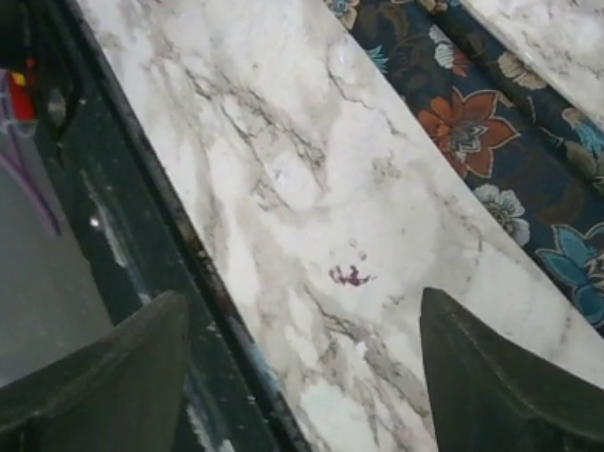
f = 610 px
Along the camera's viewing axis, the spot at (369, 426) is 288 mm out.
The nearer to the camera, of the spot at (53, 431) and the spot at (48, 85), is the spot at (53, 431).
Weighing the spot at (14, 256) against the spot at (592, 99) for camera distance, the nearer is the spot at (592, 99).
